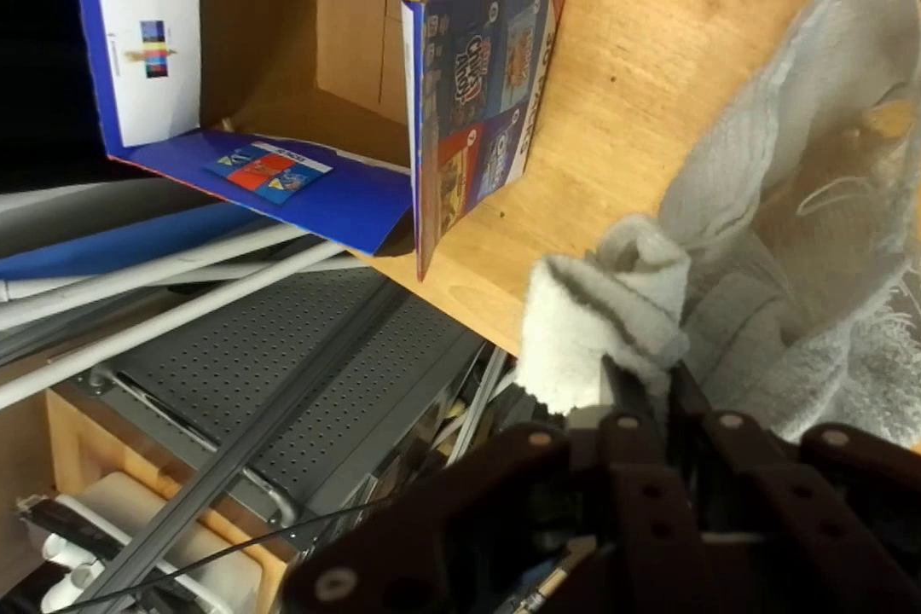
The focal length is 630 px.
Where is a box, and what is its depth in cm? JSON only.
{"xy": [336, 112], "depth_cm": 59.8}
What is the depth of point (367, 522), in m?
0.096
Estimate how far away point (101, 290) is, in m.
0.939
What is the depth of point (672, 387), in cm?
16.0
